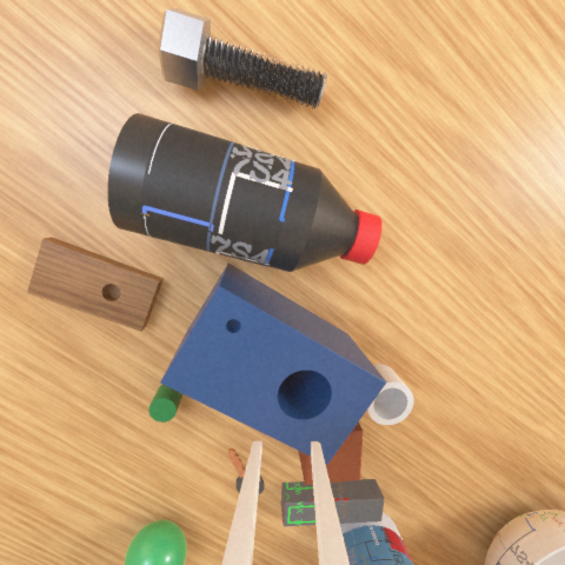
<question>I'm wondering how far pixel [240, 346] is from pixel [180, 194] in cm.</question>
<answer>7.7</answer>
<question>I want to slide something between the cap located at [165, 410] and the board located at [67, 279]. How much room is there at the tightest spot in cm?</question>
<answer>4.4</answer>
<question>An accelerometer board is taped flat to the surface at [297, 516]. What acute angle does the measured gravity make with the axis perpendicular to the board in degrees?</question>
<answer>0</answer>
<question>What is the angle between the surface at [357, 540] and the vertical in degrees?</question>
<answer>0</answer>
